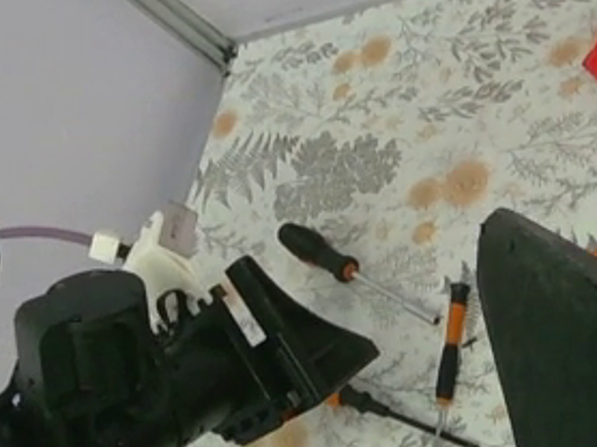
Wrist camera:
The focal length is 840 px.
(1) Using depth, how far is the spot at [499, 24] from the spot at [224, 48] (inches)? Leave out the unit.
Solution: 16.6
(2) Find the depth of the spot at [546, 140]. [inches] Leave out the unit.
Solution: 27.5
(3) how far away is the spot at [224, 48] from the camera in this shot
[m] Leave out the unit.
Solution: 1.094
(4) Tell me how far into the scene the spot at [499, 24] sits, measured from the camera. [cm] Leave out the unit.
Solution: 78.8
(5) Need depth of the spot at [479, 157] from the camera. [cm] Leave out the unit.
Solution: 73.5
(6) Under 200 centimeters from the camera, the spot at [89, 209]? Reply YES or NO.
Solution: YES
